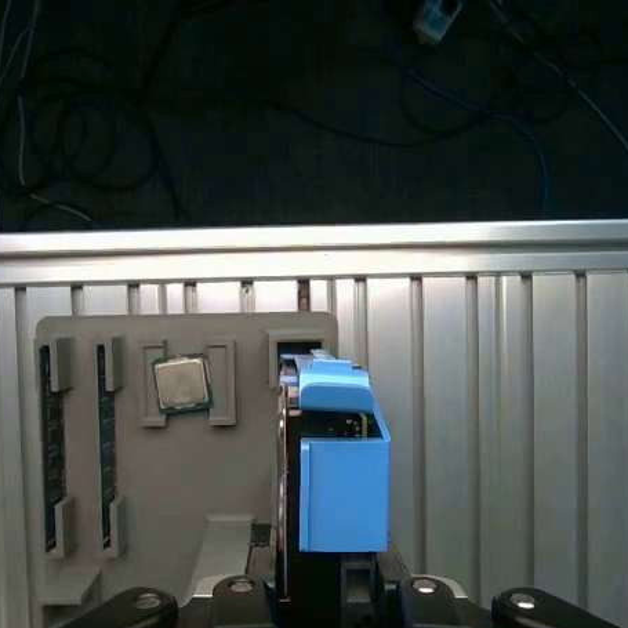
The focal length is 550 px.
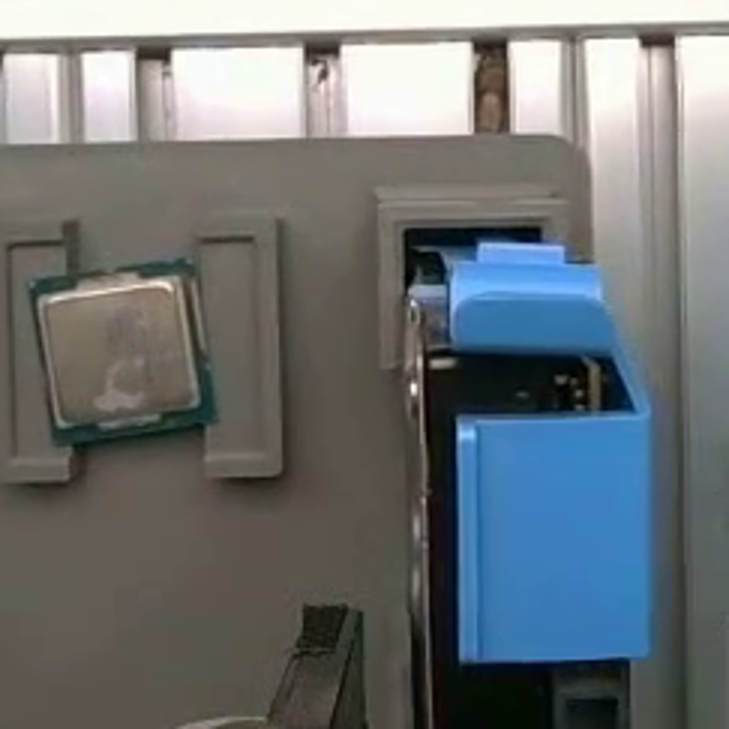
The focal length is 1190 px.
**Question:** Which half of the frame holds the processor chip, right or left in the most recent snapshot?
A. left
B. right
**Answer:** A. left

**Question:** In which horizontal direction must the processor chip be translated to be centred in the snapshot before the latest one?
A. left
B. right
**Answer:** B. right

